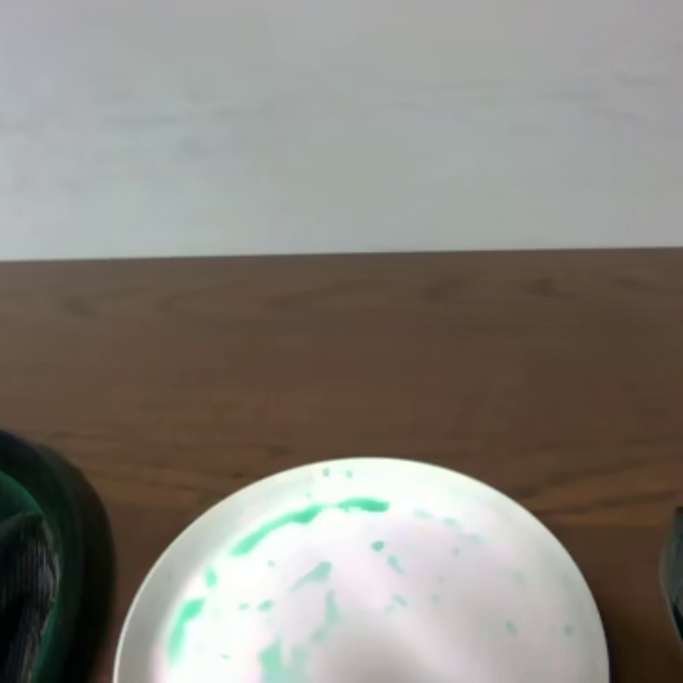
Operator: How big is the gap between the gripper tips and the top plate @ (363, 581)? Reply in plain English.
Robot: Roughly 196 millimeters.
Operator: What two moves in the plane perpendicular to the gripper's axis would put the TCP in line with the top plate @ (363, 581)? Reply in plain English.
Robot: The gripper should go 6 millimeters right and 142 millimeters down.
